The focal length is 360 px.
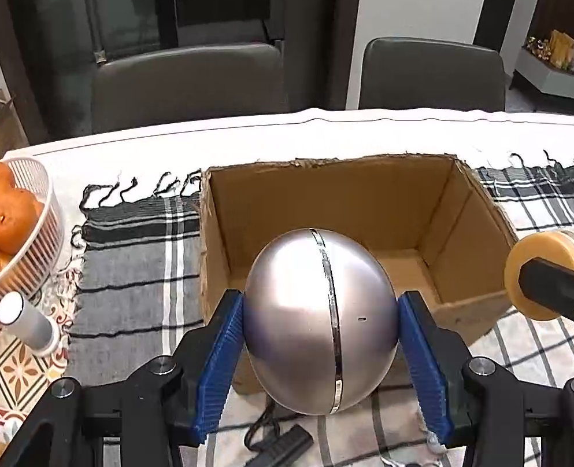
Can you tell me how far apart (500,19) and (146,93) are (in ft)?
10.176

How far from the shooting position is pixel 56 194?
482mm

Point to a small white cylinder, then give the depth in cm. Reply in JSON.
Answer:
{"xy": [28, 322], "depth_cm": 29.1}

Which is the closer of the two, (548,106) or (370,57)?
(370,57)

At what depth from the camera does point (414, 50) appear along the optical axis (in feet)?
2.066

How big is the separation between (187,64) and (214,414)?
0.616 meters

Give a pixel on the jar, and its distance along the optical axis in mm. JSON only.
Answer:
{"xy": [569, 252], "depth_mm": 114}

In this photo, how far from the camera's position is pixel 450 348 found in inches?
3.19

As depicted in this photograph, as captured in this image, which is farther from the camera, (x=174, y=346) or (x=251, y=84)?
(x=251, y=84)

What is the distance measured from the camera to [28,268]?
0.344 metres

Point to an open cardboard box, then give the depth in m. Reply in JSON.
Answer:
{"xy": [354, 186], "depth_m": 0.314}

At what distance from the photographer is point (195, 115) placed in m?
0.607

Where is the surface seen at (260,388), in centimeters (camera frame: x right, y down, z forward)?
(-2.6, 13.7, 29.5)

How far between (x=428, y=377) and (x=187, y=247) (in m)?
0.380

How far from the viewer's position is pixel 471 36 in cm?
128.8

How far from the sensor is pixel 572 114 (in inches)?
82.05

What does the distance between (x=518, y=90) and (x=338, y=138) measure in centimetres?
263.0

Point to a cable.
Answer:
(276, 455)

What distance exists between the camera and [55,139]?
1.547 metres

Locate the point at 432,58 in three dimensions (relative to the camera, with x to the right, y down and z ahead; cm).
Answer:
(30.1, -36.8, 63.9)

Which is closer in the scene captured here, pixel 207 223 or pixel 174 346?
pixel 207 223
